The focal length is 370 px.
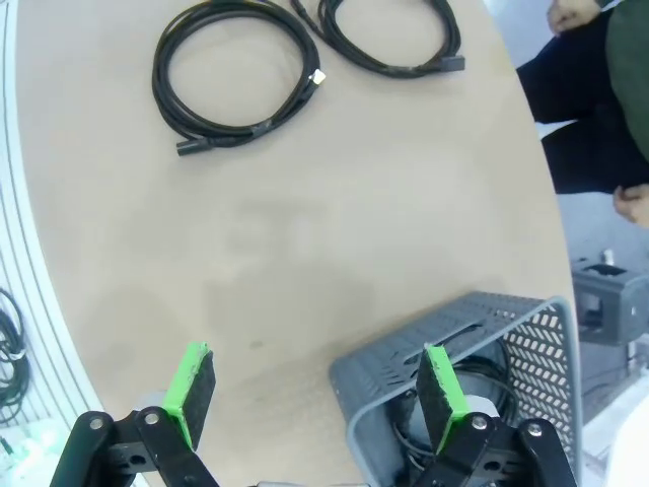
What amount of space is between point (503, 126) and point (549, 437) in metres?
0.403

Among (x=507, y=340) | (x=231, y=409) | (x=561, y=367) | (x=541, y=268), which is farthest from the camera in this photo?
(x=541, y=268)

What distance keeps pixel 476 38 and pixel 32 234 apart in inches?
22.23

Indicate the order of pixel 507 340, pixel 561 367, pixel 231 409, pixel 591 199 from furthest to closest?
pixel 591 199 > pixel 507 340 > pixel 231 409 > pixel 561 367

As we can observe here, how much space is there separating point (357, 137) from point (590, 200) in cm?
165.2

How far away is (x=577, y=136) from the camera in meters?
0.628

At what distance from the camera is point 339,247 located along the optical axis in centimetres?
36.3

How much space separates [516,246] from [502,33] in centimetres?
145.2

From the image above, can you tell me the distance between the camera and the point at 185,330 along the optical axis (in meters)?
0.340

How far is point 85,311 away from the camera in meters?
0.320

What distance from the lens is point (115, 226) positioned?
1.058ft

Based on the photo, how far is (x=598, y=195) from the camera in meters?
1.448

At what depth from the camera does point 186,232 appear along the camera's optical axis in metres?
0.336

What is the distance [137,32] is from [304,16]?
18.4cm

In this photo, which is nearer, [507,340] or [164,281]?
[164,281]

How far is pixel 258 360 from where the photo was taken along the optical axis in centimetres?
35.4

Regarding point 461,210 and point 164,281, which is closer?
point 164,281

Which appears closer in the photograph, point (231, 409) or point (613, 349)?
point (231, 409)

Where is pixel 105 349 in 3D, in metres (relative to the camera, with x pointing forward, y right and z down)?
(0.326, -0.227, 0.101)

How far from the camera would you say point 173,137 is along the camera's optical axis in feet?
1.078

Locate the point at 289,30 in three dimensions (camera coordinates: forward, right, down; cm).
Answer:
(33.5, -3.7, -23.0)

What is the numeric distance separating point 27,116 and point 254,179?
0.923 feet

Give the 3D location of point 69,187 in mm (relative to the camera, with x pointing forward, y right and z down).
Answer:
(311, -263, -66)
